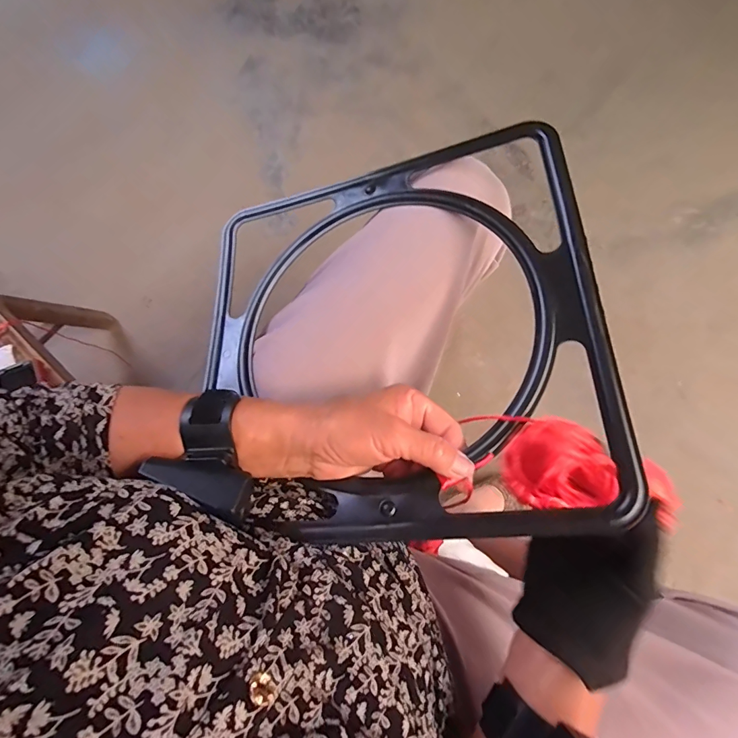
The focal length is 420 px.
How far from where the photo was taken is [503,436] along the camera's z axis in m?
0.293

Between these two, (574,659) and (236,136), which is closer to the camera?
(574,659)

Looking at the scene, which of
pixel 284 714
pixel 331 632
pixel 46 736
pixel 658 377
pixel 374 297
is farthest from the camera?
pixel 658 377

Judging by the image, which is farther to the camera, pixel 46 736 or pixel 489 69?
pixel 489 69

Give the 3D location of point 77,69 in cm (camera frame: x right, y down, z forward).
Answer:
(-113.0, -116.1, 161.6)

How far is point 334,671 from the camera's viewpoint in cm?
21.8

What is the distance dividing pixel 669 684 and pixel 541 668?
0.156 m

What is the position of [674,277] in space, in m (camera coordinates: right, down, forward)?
(0.663, -0.200, 0.907)

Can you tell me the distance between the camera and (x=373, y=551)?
0.330 meters

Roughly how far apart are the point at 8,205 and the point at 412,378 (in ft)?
5.757

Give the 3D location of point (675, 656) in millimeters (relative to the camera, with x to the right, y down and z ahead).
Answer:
(266, 249, 362)

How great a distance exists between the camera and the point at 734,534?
2.603ft

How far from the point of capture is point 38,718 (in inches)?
5.35

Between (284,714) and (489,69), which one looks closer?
(284,714)

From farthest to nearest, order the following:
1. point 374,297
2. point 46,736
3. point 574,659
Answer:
1. point 374,297
2. point 574,659
3. point 46,736

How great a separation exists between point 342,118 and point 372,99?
0.304ft

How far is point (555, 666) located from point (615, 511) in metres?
0.124

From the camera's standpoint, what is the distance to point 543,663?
11.54 inches

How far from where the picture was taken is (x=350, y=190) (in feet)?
1.325

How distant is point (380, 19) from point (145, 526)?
133.1 cm

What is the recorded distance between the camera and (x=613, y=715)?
0.351 m

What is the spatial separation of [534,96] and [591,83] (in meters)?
0.166

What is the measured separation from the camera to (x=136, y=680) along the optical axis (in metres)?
0.159
